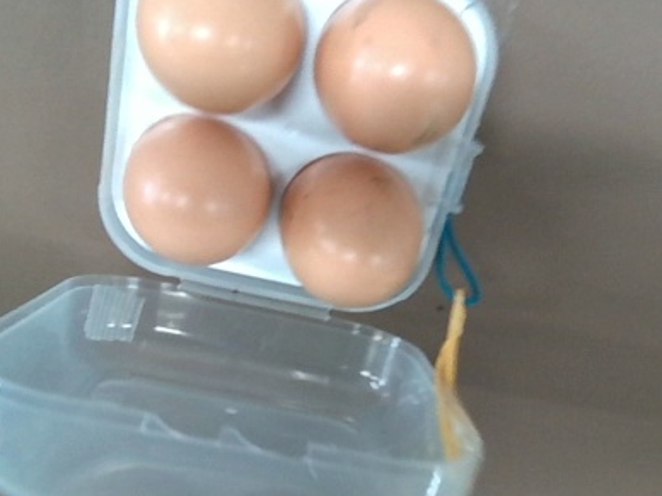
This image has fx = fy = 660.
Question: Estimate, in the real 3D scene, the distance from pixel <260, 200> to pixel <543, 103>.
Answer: roughly 10.0 cm

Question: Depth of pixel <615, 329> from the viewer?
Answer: roughly 25.4 cm

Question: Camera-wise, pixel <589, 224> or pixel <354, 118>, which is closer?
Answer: pixel <354, 118>

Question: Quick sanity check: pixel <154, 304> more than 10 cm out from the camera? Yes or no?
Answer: yes

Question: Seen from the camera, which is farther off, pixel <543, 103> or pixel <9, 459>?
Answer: pixel <543, 103>

